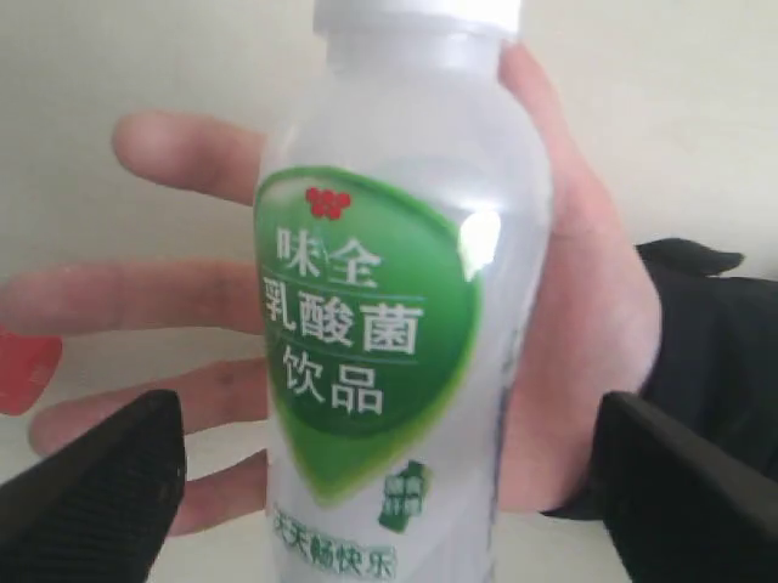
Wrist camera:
Break down the path from the hand to the green label at (371, 300) into its three gripper-frame parts.
1: left 0.2 centimeters / down 3.1 centimeters / back 0.9 centimeters
2: left 0.2 centimeters / up 3.1 centimeters / back 0.9 centimeters
2
What lateral offset separates the bottle at (404, 205) from the gripper's fingertips?
right 0.3 centimeters
